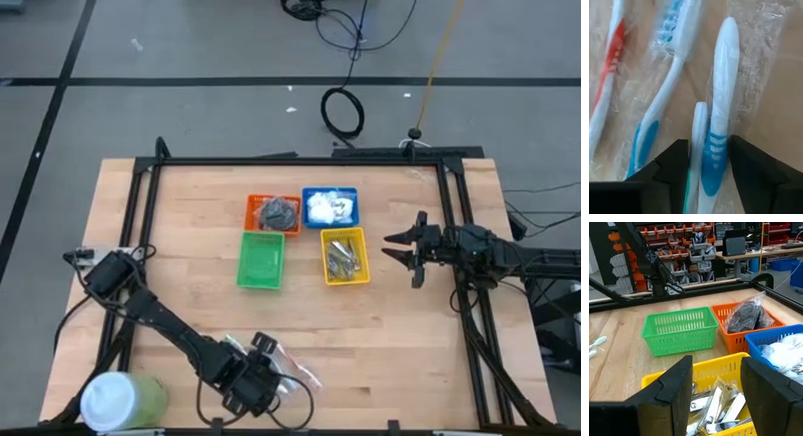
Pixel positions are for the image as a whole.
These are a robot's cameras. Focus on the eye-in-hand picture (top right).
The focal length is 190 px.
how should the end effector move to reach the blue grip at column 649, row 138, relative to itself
Estimate: 3.3 cm to the left, 0.2 cm up and 0.1 cm forward.
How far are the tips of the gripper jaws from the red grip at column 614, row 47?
roughly 7.9 cm
